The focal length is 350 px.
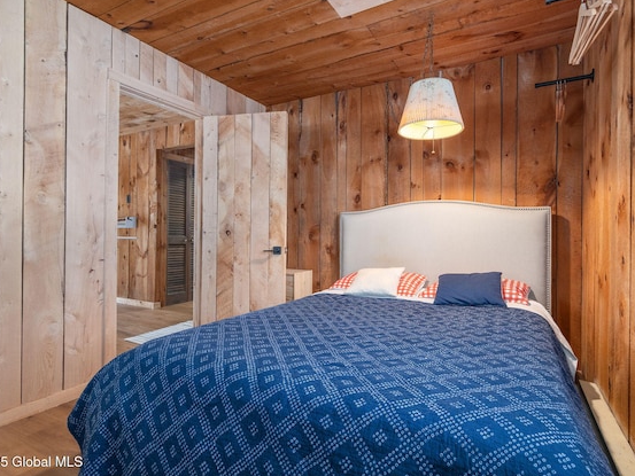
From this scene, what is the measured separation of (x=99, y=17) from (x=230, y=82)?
111 centimetres

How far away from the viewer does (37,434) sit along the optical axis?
6.38 ft

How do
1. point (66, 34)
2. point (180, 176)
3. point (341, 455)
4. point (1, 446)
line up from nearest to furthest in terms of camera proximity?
point (341, 455) → point (1, 446) → point (66, 34) → point (180, 176)

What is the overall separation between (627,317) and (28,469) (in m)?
2.75

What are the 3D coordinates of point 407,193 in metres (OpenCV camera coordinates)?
(0.80, -0.40, 3.10)

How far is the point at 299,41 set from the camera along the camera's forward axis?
2.64 meters

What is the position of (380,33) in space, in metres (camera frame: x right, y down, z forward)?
(0.45, -1.44, 2.48)

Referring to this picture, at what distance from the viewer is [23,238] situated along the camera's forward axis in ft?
6.94

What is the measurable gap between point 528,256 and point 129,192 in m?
5.31

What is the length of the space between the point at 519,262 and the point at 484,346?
1469 millimetres

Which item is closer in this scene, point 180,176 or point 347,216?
point 347,216

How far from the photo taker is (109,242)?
2555 millimetres

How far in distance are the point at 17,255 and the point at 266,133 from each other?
6.17ft

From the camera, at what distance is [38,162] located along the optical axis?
2.18m

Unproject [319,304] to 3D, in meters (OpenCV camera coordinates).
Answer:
(0.02, 0.42, 2.24)

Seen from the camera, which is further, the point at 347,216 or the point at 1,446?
the point at 347,216

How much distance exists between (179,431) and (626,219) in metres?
1.99

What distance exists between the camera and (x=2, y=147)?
2032mm

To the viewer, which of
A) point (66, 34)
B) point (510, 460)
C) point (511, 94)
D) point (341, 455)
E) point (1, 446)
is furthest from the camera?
point (511, 94)

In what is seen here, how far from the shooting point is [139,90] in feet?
8.83

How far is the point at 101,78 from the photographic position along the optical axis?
2.47 m

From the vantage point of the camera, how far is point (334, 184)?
3.45 m

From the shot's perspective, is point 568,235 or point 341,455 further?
point 568,235
